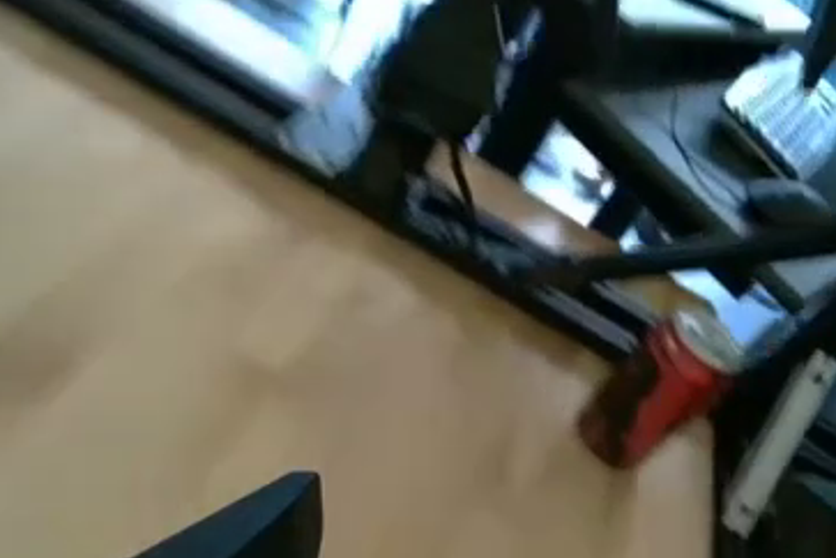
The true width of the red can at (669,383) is 5 cm.
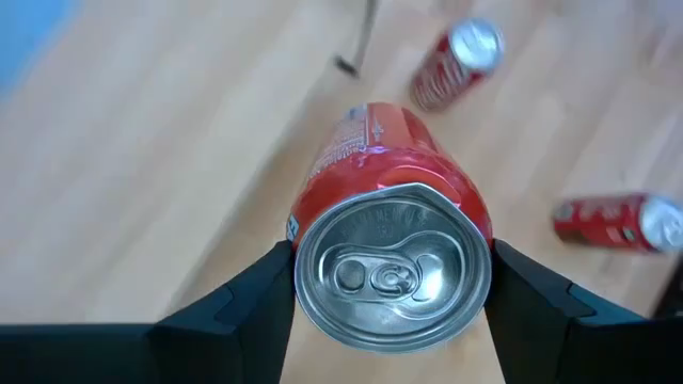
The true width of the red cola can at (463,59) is 6 cm.
